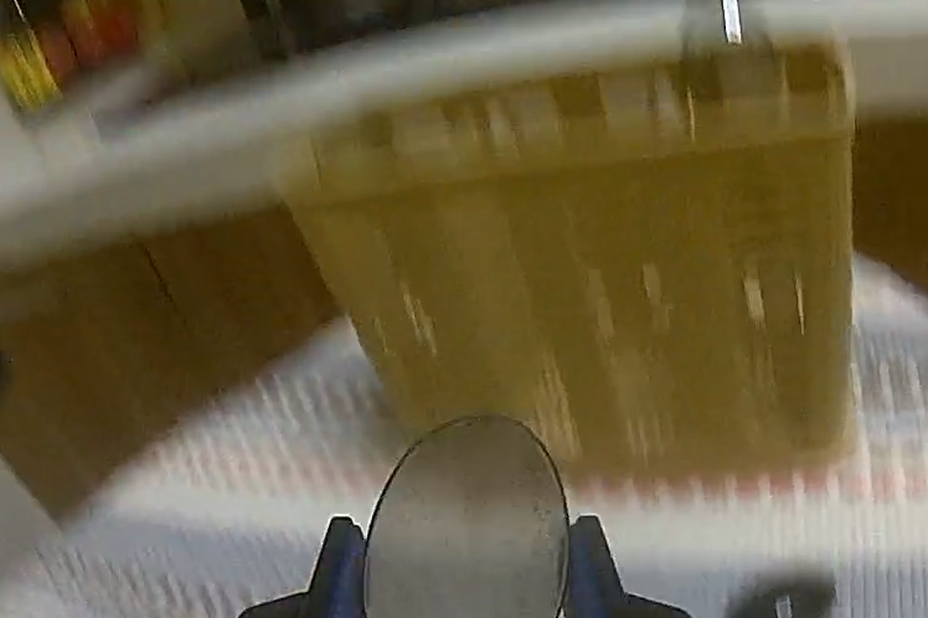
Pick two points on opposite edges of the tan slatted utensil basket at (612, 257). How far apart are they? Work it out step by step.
Real size: about 14.9 cm
Edge pixels: (563, 77), (594, 474)
Size in the image = sqrt((594 - 563)^2 + (474 - 77)^2) = 398 px
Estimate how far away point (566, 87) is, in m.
0.257
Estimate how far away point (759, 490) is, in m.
0.264
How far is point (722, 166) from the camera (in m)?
0.186
